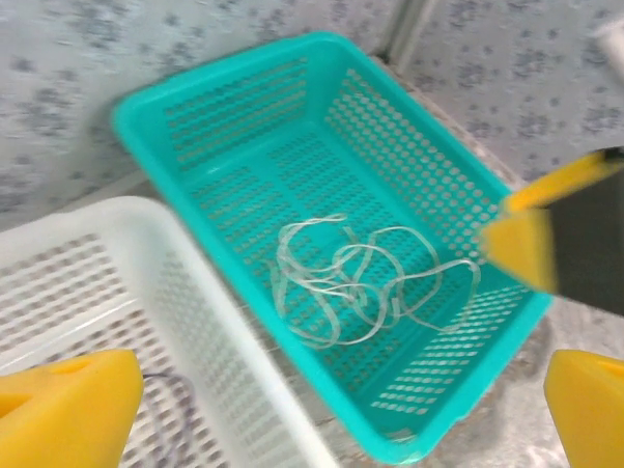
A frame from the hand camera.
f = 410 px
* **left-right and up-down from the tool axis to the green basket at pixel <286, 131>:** 66 mm left, 43 mm down
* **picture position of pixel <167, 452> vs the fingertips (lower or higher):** lower
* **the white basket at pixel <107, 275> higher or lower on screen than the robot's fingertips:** higher
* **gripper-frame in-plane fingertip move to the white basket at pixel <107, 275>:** 184 mm left, 105 mm down
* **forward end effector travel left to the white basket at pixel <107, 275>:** 197 mm
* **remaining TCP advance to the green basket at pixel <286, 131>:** 414 mm
